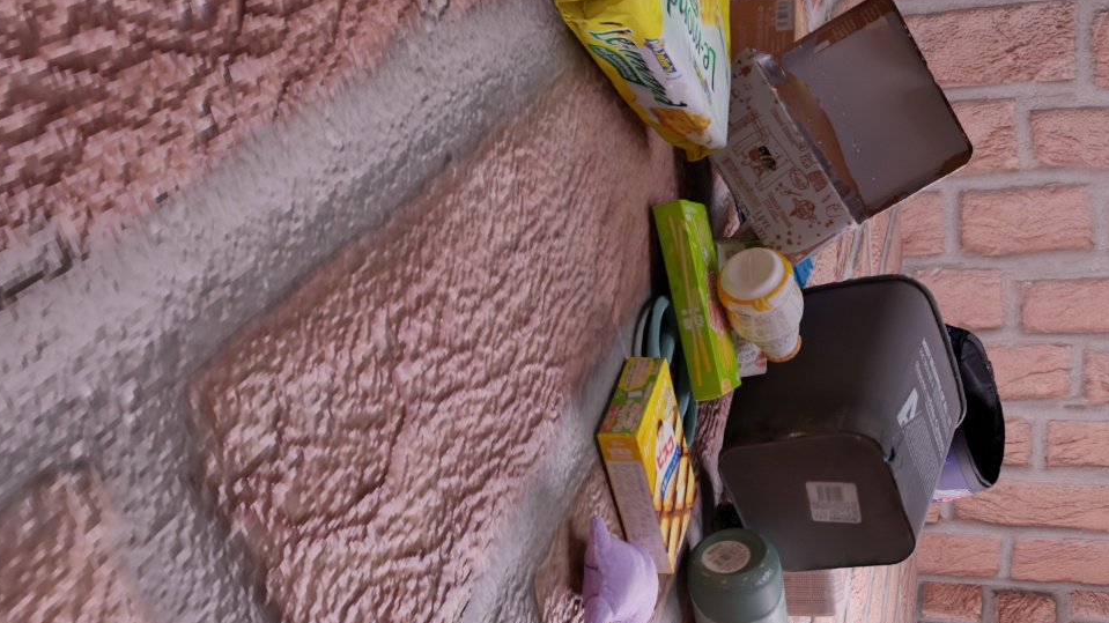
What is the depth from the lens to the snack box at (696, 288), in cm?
85.4
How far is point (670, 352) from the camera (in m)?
0.86
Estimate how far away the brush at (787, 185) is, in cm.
104.7
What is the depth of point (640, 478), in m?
0.76
